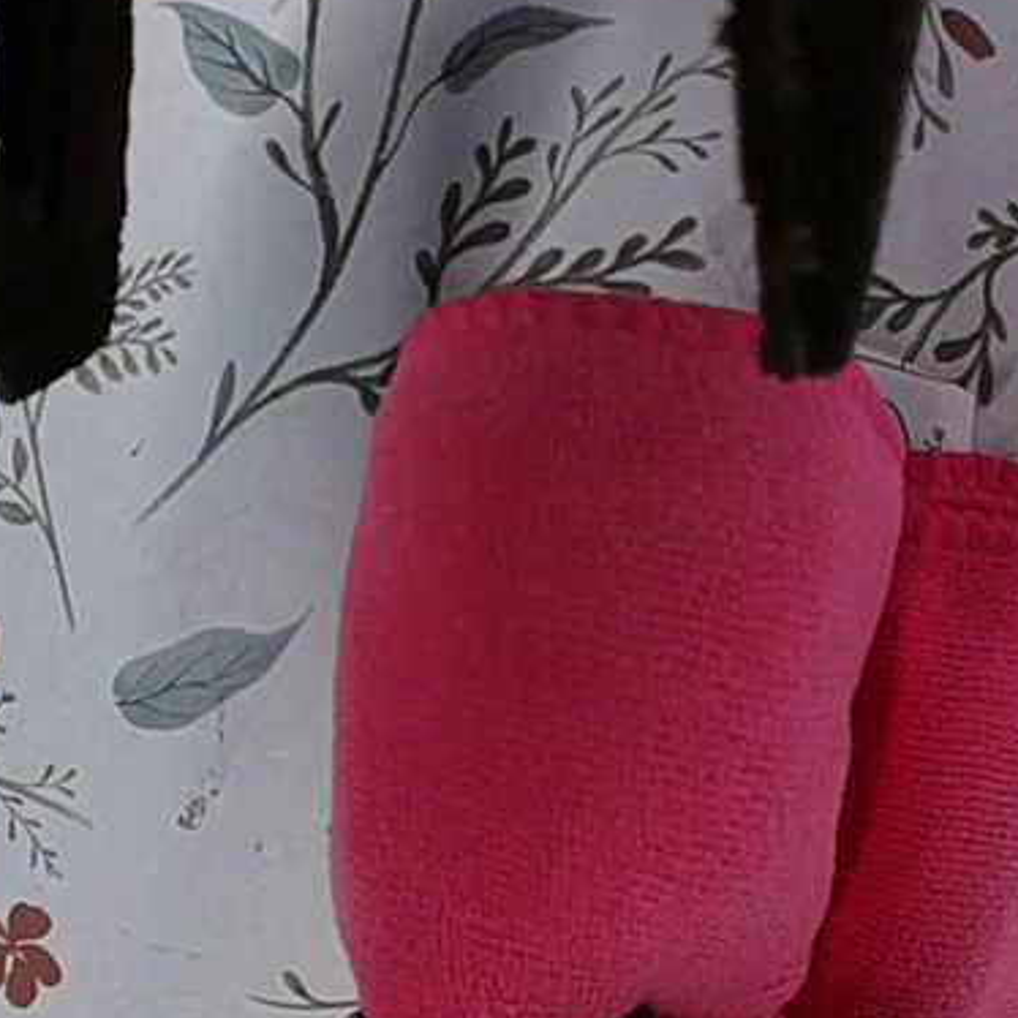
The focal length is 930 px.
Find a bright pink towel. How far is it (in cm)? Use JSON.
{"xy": [627, 540], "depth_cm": 7.6}
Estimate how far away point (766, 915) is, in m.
0.078
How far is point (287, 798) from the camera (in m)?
0.124
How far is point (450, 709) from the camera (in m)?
0.078
